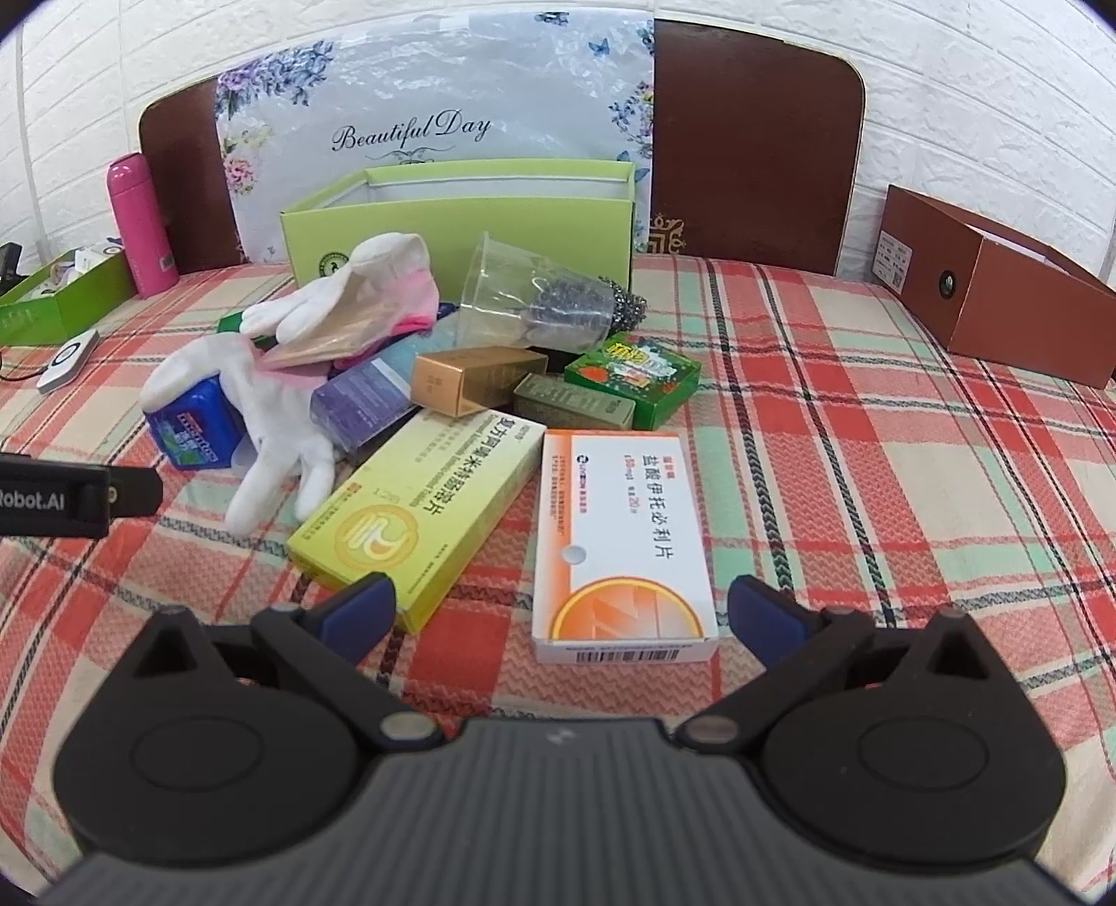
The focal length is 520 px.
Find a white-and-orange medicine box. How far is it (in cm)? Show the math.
Pixel: (625, 544)
Edges: (536, 547), (703, 547)
Apparent size = 703 - 536 = 167 px
Real size ≈ 6.6 cm
Distance = focal length × real size / apparent size = 520 × 6.6 / 167 = 20.6 cm
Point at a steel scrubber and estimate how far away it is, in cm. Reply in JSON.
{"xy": [628, 306], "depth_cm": 32.2}
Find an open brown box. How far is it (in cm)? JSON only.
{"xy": [991, 293], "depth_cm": 30.5}
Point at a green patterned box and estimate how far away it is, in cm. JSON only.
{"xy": [632, 377], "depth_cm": 28.9}
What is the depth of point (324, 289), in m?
0.296
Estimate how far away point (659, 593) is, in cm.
18.2
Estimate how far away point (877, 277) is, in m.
0.467
